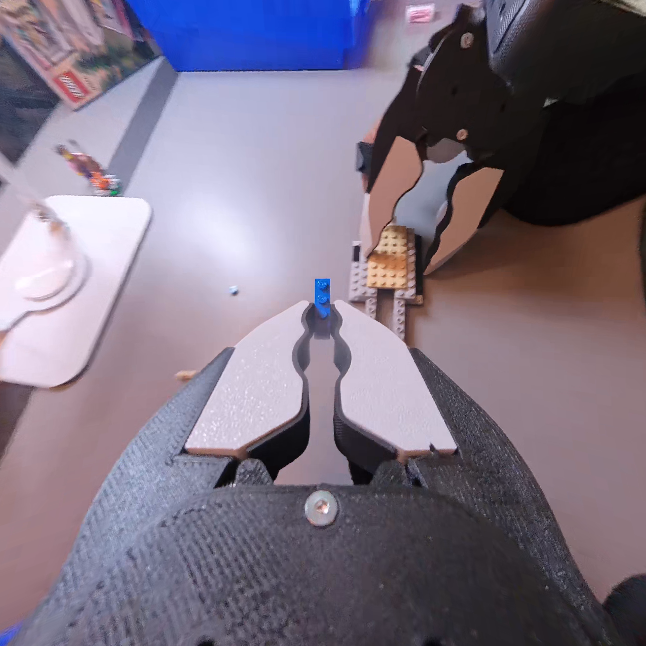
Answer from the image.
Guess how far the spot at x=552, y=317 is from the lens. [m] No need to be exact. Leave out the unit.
0.23
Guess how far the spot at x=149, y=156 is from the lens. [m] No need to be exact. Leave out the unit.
0.36
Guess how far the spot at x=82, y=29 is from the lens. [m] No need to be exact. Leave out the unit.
0.37
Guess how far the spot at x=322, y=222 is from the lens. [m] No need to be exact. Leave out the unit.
0.29
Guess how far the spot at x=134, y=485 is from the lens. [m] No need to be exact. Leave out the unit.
0.06
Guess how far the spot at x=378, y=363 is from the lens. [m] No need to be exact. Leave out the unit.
0.09
